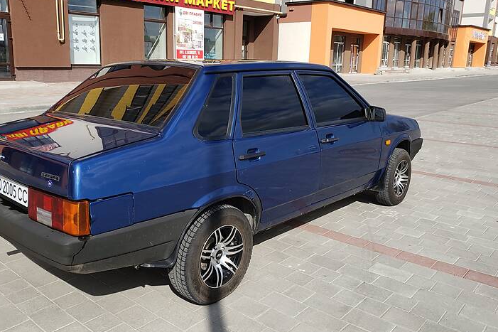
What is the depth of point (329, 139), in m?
2.973
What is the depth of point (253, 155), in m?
2.375
